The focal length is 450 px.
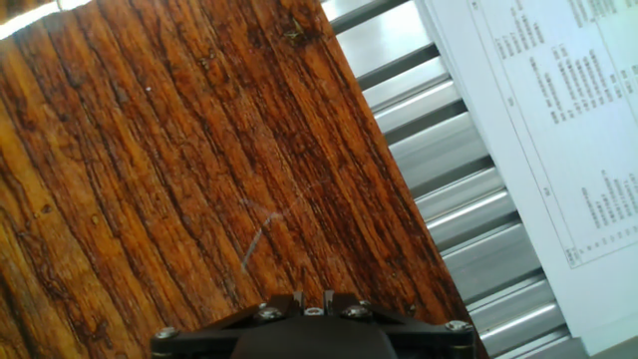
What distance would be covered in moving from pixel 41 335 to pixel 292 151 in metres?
0.204

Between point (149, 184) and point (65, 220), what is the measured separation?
0.198 feet

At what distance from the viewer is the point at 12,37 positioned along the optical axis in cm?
29.1

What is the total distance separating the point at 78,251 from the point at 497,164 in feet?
0.904

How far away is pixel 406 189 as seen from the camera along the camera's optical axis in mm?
287

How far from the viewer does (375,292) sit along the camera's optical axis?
0.289 metres

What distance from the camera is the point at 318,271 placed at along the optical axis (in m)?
0.290

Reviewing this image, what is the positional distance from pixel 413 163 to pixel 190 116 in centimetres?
14.6

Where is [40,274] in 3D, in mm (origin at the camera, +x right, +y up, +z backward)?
(-184, -65, -295)

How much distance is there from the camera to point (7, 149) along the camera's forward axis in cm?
29.2

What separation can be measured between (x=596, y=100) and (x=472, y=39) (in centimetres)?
8.6

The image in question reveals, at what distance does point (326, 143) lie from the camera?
0.288m

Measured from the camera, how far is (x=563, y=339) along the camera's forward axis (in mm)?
288

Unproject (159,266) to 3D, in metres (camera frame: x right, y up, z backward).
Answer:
(-0.105, -0.059, -0.292)

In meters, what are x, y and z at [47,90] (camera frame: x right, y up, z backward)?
(-0.178, 0.055, -0.292)

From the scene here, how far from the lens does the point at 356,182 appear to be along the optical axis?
28.8cm

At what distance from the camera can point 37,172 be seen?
0.964 ft

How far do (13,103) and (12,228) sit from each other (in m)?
0.081
